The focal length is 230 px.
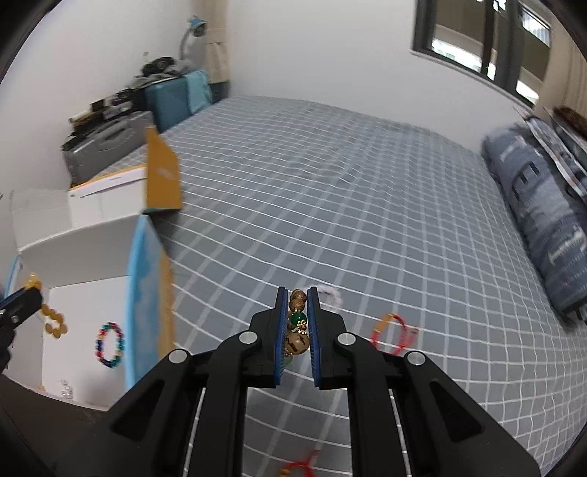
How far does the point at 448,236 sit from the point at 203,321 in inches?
20.82

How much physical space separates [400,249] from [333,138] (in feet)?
1.81

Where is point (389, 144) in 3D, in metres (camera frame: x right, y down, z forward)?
(0.347, -0.367, 0.773)

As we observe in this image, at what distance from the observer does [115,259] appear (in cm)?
26.3

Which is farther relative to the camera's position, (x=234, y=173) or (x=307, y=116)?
(x=307, y=116)

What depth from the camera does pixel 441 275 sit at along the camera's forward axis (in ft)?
1.19

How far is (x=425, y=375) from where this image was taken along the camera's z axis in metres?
0.05

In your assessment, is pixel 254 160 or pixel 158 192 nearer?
pixel 158 192

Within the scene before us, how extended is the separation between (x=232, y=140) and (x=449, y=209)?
74.6 centimetres

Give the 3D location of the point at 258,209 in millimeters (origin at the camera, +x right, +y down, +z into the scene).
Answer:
(-84, -61, 459)

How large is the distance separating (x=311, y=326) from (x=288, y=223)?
1.162ft

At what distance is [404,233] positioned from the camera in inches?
17.49

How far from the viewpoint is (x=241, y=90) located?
42.09 inches

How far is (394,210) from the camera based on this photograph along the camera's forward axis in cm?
50.5

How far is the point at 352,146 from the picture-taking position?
75.1 centimetres

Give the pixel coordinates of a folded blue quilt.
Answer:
[539, 228]

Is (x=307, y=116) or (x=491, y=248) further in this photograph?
(x=307, y=116)

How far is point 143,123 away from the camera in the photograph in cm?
72.3
